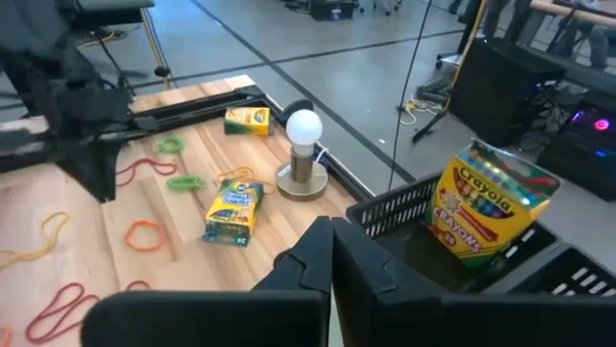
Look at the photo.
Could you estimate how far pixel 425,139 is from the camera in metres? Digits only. 2.24
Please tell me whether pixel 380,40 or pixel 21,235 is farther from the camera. pixel 380,40
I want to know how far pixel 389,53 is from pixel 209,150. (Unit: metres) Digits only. 3.38
